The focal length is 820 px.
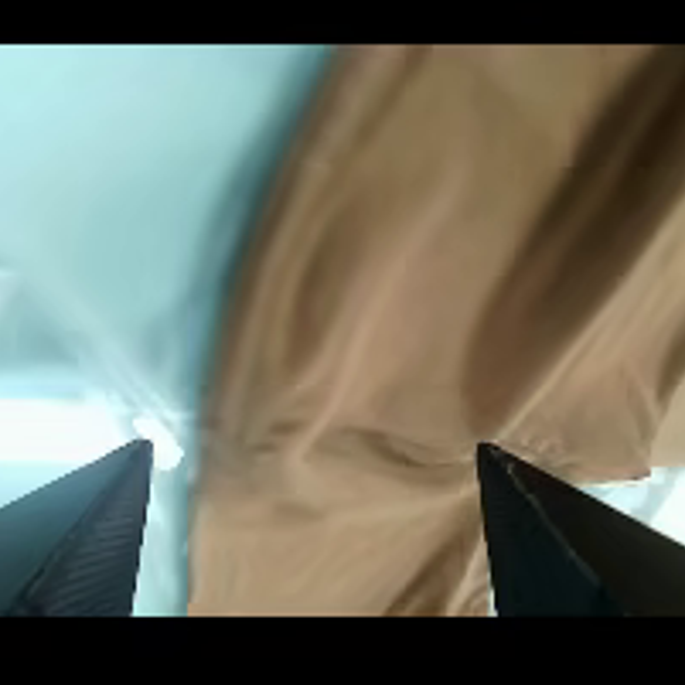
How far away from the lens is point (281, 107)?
174mm

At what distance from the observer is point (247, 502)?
0.245 metres

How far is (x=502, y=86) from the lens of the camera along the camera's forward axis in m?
0.220

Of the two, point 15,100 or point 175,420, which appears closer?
point 15,100

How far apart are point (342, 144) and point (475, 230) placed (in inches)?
2.73

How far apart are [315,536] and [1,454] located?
133 millimetres

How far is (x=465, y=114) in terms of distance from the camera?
0.216 metres

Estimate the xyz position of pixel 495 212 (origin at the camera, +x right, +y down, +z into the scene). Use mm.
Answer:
(47, -39, 250)

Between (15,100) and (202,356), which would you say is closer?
(15,100)

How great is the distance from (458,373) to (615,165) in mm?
89

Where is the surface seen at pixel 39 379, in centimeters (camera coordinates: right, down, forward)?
(-6.4, 0.8, 17.0)

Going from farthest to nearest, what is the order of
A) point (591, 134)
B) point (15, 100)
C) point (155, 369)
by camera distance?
point (591, 134), point (155, 369), point (15, 100)

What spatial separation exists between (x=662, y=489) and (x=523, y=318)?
1.007 ft

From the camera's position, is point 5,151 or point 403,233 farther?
point 403,233

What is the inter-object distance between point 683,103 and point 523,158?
0.085 metres

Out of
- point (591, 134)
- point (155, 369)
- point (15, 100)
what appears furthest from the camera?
point (591, 134)

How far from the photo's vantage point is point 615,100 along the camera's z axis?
0.260m

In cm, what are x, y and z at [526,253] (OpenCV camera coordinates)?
(6.1, -3.0, 27.4)

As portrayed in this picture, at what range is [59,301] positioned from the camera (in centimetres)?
16.3

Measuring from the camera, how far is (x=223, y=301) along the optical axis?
193 mm

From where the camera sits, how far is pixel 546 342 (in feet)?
1.031

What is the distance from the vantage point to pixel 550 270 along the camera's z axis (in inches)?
11.45

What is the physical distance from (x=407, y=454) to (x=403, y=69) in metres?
0.145
